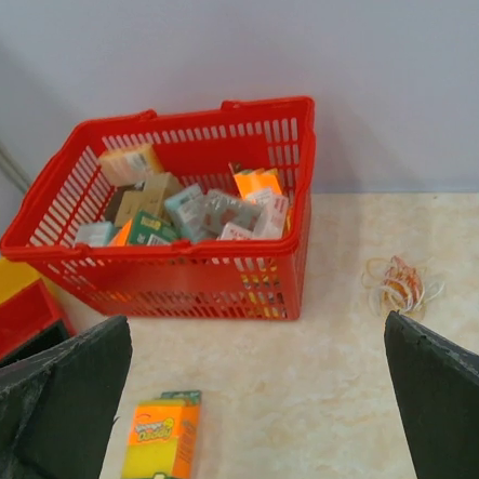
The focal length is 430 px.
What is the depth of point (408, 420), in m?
0.126
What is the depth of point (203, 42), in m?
0.689
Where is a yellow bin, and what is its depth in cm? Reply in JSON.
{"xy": [3, 278], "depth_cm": 85.7}
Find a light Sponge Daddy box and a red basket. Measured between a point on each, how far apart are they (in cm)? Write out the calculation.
Light Sponge Daddy box: pixel (157, 467), depth ≈ 54.5 cm
Red basket: pixel (234, 280), depth ≈ 59.9 cm
Difference in the image plane ≈ 25.8 cm
Depth difference = 59.9 - 54.5 = 5.4 cm
Straight-line distance = √(difference in the image plane² + depth difference²) = √(25.8² + 5.4²) = 26.4 cm
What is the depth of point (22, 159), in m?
1.009
